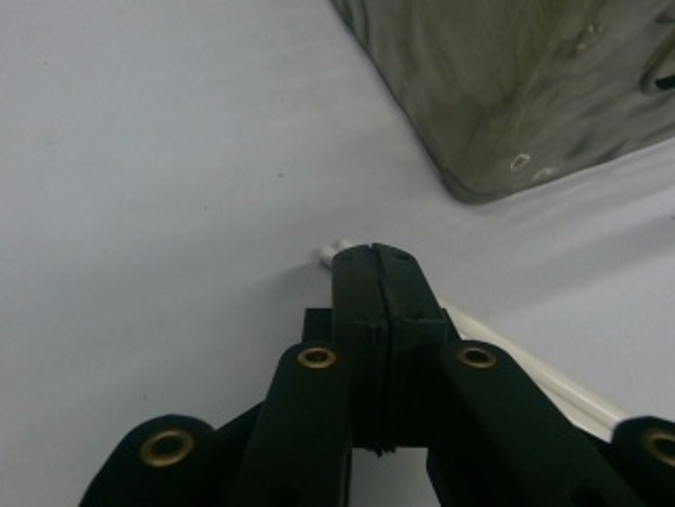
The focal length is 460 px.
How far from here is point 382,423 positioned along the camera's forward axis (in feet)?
0.25

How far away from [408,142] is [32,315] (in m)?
0.11

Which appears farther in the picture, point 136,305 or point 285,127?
point 285,127

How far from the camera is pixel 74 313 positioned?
0.12 metres

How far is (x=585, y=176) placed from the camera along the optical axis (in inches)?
5.29

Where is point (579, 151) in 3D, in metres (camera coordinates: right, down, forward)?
(0.064, -0.027, 0.122)

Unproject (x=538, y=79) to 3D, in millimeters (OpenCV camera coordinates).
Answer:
(39, -33, 88)

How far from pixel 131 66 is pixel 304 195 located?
79 millimetres

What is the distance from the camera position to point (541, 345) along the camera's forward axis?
11.3 centimetres

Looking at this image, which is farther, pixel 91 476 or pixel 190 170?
pixel 190 170

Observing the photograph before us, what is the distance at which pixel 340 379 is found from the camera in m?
0.07

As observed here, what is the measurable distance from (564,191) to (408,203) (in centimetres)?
4.5

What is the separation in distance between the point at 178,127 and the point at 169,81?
2.0cm

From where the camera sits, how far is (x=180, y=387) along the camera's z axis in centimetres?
10.7

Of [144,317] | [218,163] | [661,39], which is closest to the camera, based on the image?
[661,39]

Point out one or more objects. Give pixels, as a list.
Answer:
- white chopsticks (555, 383)

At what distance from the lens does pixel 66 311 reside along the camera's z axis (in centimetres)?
11.5

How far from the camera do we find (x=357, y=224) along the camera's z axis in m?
0.13
